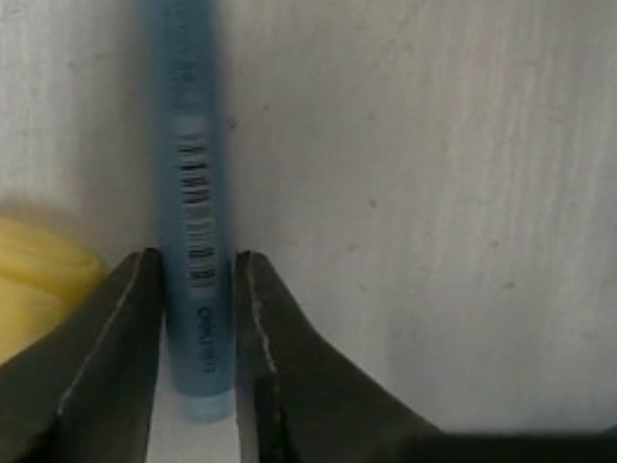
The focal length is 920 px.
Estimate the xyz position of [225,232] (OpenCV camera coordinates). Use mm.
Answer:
(-14, 0, 148)

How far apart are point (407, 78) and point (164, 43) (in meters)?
0.04

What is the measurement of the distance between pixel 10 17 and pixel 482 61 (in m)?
0.07

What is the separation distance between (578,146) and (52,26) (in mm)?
89

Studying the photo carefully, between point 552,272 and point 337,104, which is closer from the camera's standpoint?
point 337,104

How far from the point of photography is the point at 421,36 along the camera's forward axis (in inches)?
5.70

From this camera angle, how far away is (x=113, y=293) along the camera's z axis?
0.12 m

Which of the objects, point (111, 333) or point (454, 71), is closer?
point (111, 333)

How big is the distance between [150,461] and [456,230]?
0.07 meters

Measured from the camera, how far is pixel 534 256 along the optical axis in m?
0.16

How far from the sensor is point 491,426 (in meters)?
0.17

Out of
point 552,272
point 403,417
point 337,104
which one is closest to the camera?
point 403,417

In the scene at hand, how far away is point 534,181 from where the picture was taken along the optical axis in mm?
158

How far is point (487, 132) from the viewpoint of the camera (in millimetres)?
153

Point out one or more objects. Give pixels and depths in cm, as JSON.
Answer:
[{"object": "blue pen", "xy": [183, 183], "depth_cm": 14.2}]

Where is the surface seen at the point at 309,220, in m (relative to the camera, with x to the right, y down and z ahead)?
(0.000, -0.002, 0.151)

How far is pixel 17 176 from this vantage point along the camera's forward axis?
138 millimetres

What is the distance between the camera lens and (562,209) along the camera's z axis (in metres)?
0.16
